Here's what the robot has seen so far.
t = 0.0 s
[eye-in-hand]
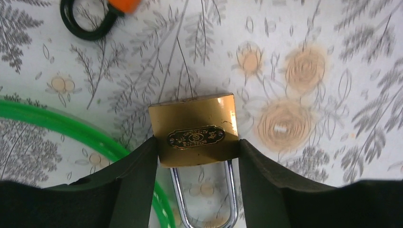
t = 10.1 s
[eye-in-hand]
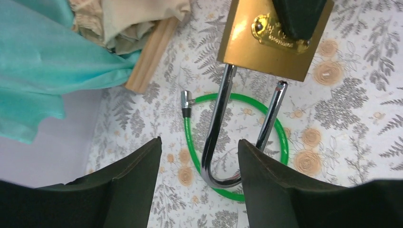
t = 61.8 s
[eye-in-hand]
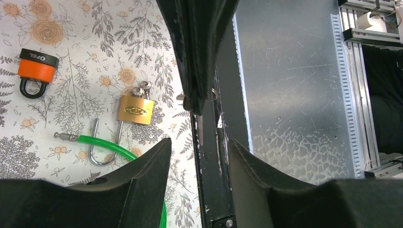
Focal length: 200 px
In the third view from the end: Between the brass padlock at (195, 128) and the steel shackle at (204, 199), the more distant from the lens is the steel shackle.
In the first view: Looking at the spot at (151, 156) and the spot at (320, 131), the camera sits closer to the spot at (151, 156).
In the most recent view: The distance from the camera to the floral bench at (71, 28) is 13.9 inches.
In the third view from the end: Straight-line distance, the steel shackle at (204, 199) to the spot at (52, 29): 6.5 inches.
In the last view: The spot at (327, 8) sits 23.8 inches from the camera.
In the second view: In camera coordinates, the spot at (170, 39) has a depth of 20.2 inches.
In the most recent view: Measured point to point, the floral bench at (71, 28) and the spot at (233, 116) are 13.7 inches apart.
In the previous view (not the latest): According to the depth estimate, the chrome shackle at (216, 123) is 5.3 inches from the camera.
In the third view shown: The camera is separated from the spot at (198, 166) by 16.3 inches.
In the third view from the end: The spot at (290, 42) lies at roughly 5.3 inches from the camera.
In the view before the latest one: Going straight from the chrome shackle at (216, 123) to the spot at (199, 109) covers 12.1 inches.
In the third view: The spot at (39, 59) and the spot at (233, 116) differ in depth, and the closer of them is the spot at (39, 59).
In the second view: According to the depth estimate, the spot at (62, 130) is 22.9 inches from the camera.
